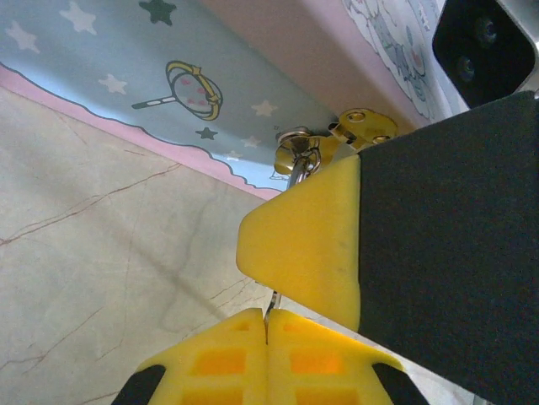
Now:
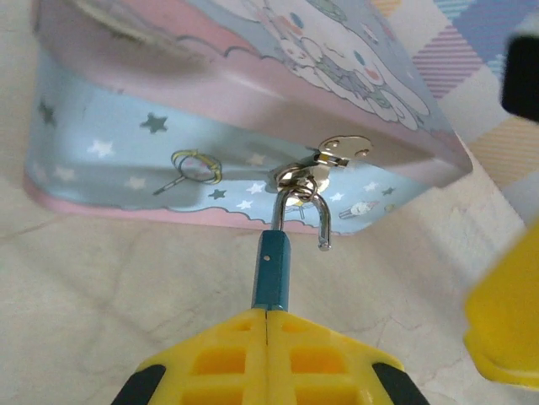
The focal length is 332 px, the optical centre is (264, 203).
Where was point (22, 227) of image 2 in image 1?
[113, 186]
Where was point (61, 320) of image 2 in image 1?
[147, 282]
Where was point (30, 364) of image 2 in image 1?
[125, 320]
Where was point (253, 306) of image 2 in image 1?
moved
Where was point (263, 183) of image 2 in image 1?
moved
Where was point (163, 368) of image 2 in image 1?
on the gripper
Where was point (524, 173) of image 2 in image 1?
hidden
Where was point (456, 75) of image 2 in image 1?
hidden
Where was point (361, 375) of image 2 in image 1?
on the gripper
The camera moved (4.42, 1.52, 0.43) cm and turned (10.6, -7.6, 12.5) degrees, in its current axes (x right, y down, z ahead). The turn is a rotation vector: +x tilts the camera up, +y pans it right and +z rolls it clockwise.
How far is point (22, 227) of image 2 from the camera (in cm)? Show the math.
In image 1: (113, 186)
Lens distortion: small
Corrected for the turn = (113, 186) rotated by (-10.6, 7.6, -12.5) degrees = (168, 274)
Disparity in x = 168 - 22 = 146 px
Pixels from centre = 168 - 264 = -96 px
Depth = (focal length · move right - pixels from centre · move ahead) / disparity = (332 · 4.42 - (-96) · 0.43) / 146 = (1467.44 - (-41.28)) / 146 = 1508.72 / 146 = 10.3 cm
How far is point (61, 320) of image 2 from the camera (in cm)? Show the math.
In image 1: (147, 282)
Lens distortion: small
Corrected for the turn = (147, 282) rotated by (-10.6, 7.6, -12.5) degrees = (215, 366)
Disparity in x = 215 - 61 = 154 px
Pixels from centre = 215 - 264 = -49 px
Depth = (focal length · move right - pixels from centre · move ahead) / disparity = (332 · 4.42 - (-49) · 0.43) / 154 = (1467.44 - (-21.07)) / 154 = 1488.51 / 154 = 9.7 cm
